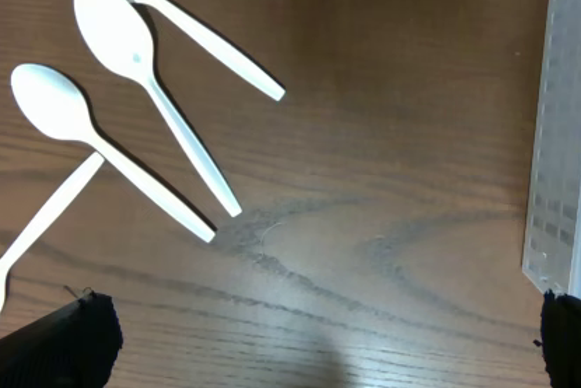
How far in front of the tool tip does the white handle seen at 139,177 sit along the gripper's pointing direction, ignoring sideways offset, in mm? 185 mm.
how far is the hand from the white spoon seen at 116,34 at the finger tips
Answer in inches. 9.9 in.
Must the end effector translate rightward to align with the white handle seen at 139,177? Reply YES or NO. NO.
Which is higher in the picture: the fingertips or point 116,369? The fingertips.
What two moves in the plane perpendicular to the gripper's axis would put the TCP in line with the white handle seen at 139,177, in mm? Left 118 mm; down 66 mm.
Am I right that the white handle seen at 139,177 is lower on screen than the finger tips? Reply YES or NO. NO.
